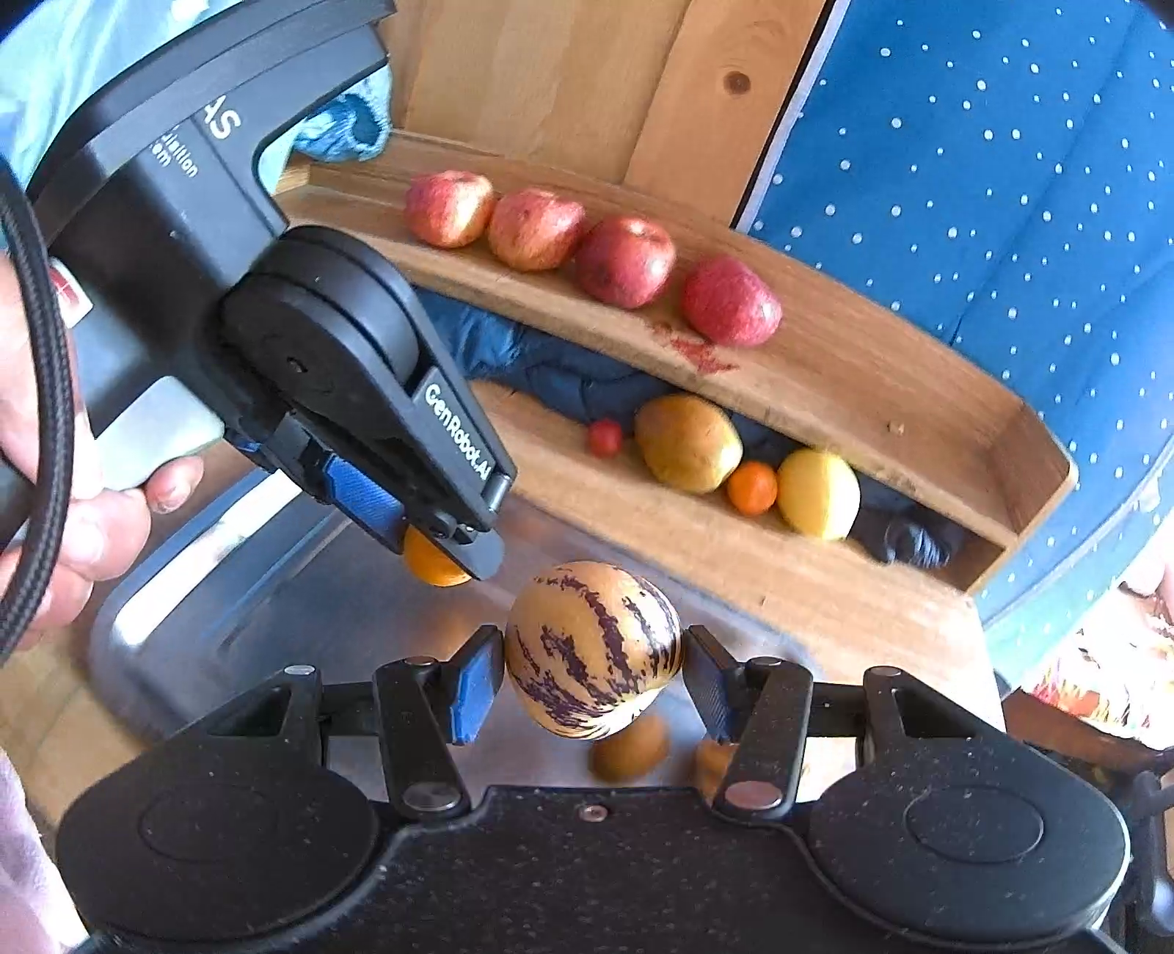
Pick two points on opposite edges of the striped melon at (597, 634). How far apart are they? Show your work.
Real size ≈ 4.5 cm
Opposite edges: (525, 707), (649, 583)
Size in pixels = √((649 − 525)² + (707 − 583)²) = 175 px
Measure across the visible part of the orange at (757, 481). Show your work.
Real size ≈ 3.4 cm
Opposite edges: (735, 509), (770, 467)
Size in pixels = √((770 − 735)² + (509 − 467)²) = 55 px
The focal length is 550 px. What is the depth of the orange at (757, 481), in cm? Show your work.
Distance = focal length × real size ÷ size in pixels = 550 × 3.4 ÷ 55 = 34.0 cm
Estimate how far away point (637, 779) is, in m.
0.206
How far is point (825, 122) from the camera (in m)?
0.293
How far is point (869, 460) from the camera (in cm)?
32.8
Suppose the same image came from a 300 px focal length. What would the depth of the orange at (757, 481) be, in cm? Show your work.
Distance = focal length × real size ÷ size in pixels = 300 × 3.4 ÷ 55 = 18.5 cm
